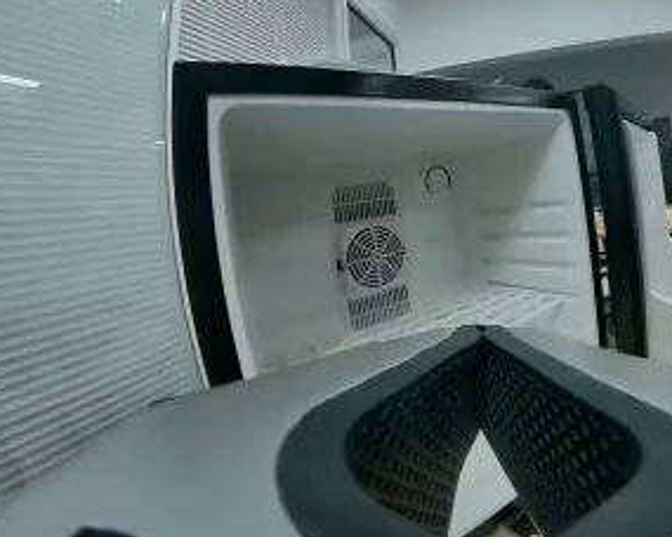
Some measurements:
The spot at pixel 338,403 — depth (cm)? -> Estimated at 8.3 cm.
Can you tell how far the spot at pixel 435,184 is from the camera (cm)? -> The spot at pixel 435,184 sits about 51.8 cm away.
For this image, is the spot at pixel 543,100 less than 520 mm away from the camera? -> Yes
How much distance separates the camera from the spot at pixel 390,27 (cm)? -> The depth is 233.0 cm.
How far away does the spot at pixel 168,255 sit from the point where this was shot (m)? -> Estimated at 1.019 m.
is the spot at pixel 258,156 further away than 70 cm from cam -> No
